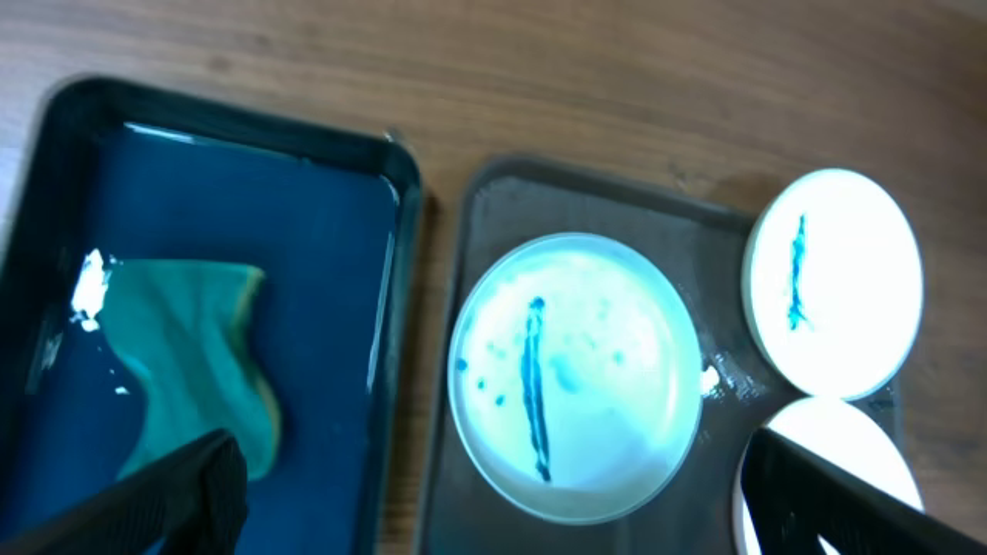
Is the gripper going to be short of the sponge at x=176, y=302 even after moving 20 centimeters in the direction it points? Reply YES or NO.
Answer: NO
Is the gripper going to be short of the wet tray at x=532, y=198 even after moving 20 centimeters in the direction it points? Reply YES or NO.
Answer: YES
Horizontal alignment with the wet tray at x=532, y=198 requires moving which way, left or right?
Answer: right
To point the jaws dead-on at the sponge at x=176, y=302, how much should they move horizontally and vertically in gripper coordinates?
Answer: left by 15.9 centimeters, then down by 4.8 centimeters
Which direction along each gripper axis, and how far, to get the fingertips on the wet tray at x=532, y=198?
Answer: right by 2.6 centimeters, then down by 3.3 centimeters, then forward by 27.4 centimeters
